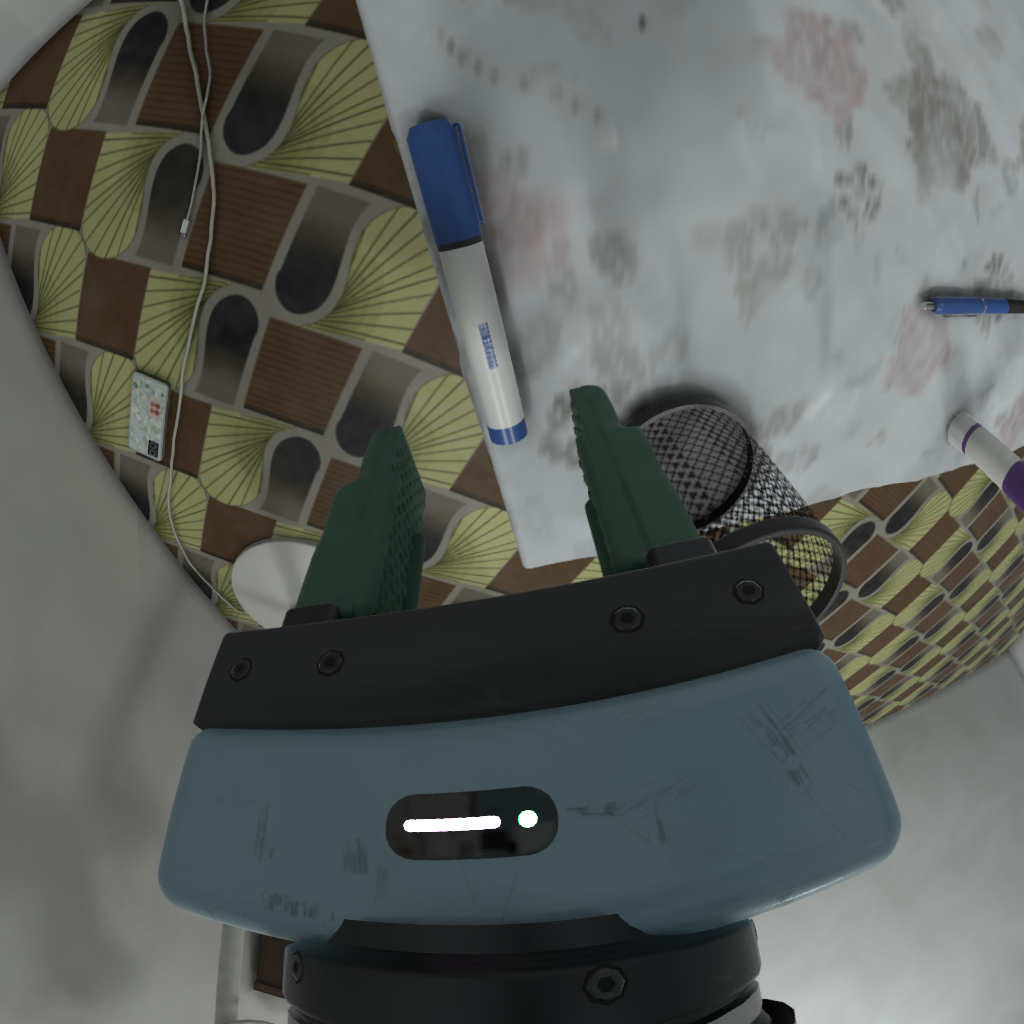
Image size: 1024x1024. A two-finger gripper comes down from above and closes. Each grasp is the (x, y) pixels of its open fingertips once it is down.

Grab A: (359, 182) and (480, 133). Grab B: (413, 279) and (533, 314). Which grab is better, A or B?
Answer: B

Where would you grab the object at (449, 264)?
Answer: [[425, 298], [521, 276]]

